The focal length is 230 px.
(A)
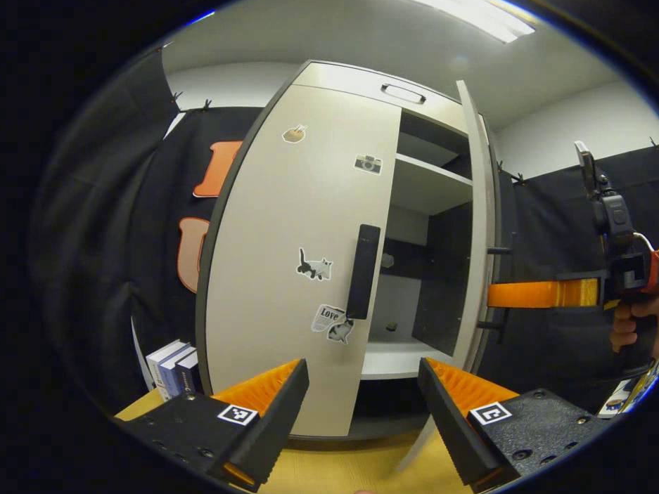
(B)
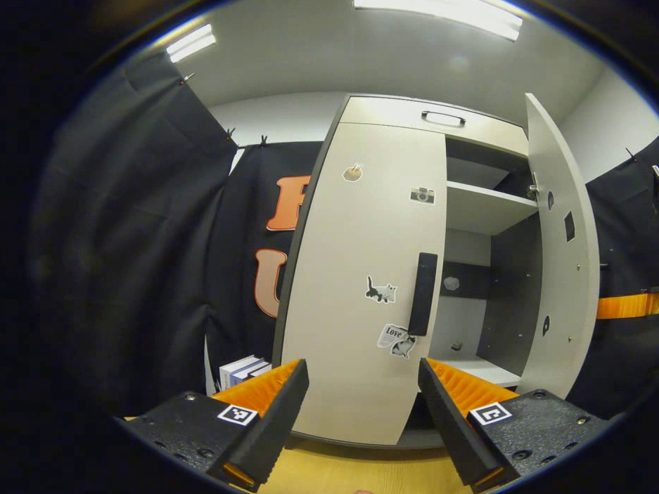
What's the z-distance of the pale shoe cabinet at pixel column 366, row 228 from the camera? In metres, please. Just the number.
0.391

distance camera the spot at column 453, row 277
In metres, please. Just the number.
0.593

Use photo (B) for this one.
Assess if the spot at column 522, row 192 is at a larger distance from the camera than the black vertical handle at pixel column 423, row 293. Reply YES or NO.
YES

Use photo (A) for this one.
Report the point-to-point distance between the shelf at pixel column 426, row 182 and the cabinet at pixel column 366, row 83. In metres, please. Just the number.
0.323

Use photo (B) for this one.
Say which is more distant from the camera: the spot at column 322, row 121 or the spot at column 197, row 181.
spot at column 322, row 121

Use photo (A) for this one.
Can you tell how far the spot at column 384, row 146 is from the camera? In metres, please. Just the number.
0.375

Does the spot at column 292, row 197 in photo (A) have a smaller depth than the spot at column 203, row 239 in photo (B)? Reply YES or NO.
YES

